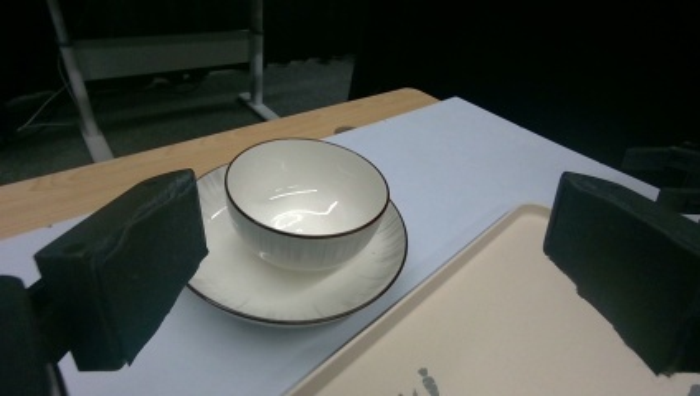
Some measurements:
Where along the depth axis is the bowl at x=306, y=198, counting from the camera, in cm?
Roughly 33.4 centimetres from the viewpoint.
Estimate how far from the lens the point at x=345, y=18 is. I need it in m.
Roughly 2.505 metres from the viewpoint.
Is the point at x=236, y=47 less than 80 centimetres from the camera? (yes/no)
no
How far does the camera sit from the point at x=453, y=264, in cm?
About 29.6 centimetres.
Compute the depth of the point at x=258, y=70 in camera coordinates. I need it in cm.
The point at x=258, y=70 sits about 177.6 centimetres away.
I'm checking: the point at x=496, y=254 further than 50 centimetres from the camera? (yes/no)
no
